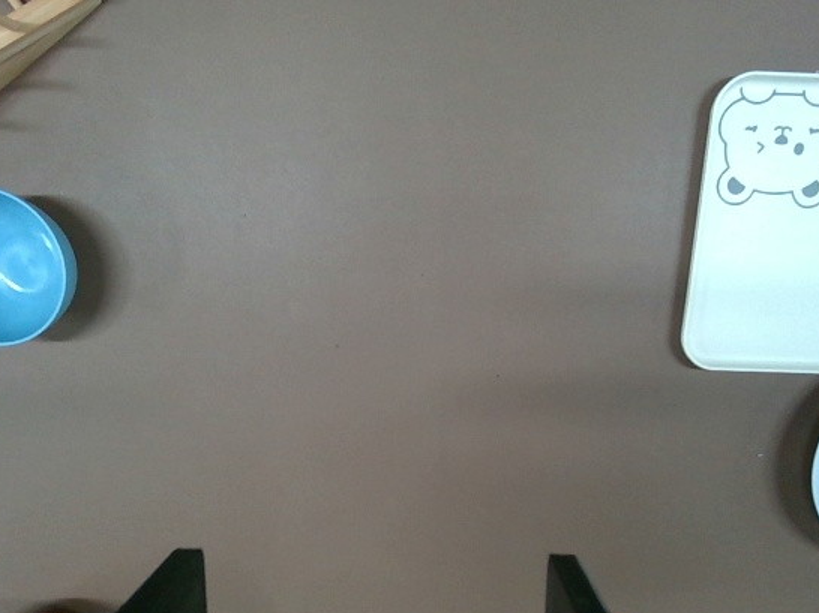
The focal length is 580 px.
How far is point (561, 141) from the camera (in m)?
0.517
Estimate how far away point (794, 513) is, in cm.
59.1
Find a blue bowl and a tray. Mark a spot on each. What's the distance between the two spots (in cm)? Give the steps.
Blue bowl: at (0, 258), depth ~ 51.9 cm
Tray: at (788, 293), depth ~ 54.5 cm
Difference in the image plane ~ 72.6 cm
Depth difference = 54.5 - 51.9 = 2.6 cm
Distance = sqrt(difference in the image plane**2 + depth difference**2) = sqrt(72.6**2 + 2.6**2) = 72.6 cm
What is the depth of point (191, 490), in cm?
58.0
